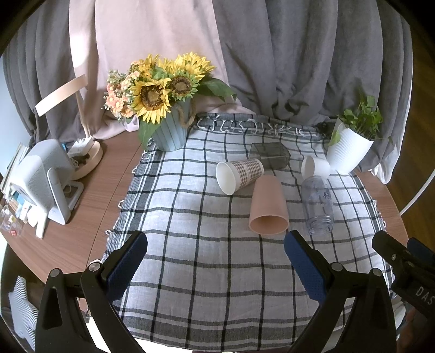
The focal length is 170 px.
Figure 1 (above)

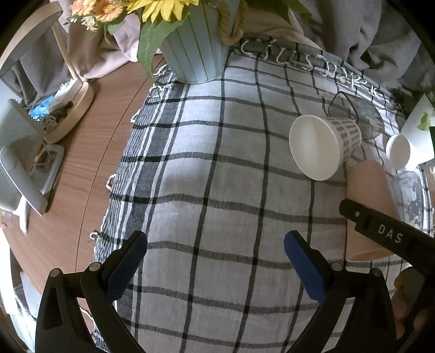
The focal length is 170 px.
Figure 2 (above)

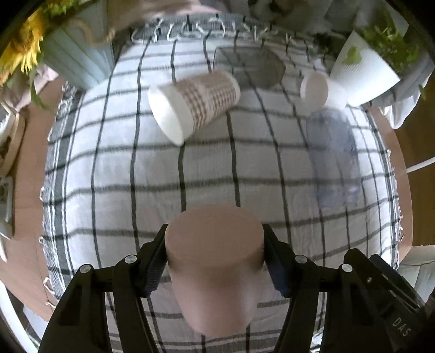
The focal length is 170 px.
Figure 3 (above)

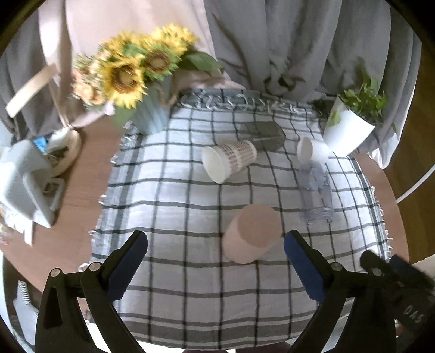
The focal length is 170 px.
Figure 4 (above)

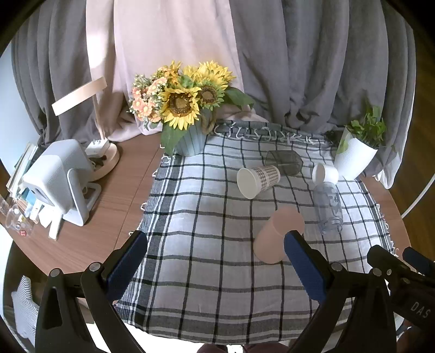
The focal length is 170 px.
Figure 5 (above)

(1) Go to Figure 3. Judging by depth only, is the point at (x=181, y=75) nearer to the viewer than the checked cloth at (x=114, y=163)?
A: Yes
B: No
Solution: B
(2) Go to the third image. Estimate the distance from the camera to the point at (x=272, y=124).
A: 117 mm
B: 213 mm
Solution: B
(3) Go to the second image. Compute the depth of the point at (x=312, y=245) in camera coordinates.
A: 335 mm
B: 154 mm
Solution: B
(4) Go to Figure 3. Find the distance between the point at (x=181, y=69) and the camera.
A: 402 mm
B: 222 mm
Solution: B
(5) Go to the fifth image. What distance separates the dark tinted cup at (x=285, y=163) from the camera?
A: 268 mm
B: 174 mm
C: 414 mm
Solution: C
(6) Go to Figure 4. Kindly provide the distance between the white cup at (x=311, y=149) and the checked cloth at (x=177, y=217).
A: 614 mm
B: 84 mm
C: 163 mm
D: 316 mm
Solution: D
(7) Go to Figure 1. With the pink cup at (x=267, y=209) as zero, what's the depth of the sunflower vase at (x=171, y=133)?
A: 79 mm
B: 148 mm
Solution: B
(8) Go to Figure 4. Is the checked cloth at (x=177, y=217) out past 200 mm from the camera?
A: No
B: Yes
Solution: B
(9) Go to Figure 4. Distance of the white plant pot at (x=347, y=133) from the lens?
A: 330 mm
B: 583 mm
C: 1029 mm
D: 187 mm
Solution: A
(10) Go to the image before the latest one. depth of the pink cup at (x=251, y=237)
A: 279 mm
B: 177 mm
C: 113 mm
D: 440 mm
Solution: B
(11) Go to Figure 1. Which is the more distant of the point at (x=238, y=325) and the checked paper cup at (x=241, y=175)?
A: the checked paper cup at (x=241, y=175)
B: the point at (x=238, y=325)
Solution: A
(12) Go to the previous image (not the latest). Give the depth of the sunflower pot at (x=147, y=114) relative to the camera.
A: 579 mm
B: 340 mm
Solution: B
